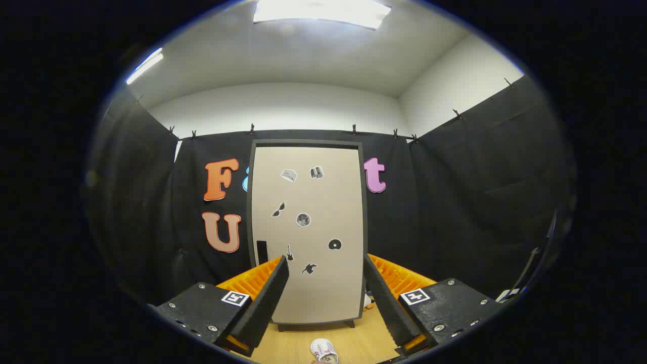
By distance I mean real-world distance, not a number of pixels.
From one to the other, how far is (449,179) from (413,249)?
2.428 ft

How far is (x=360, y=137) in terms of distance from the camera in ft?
4.584

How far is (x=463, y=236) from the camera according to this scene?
2.900 feet

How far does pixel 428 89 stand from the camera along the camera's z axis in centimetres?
148.8

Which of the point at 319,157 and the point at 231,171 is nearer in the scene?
the point at 319,157

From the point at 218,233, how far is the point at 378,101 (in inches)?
102.06

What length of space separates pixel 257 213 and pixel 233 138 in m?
1.108

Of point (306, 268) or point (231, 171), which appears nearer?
point (306, 268)

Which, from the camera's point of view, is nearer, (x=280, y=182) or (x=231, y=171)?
(x=280, y=182)

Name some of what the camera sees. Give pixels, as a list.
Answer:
- square black-and-white marker tag [235,298]
- light wood floor [287,346]

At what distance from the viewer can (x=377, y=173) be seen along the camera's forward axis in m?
1.304

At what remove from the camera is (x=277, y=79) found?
5.389 feet

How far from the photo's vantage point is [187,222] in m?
0.974

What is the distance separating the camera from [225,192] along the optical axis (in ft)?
3.557

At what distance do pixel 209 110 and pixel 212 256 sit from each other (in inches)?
69.45

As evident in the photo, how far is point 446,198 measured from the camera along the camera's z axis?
3.637 ft

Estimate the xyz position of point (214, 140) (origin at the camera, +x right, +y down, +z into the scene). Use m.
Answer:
(-1.024, -0.497, 1.187)

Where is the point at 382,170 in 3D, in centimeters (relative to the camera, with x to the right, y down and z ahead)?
(45.7, -17.8, 132.6)
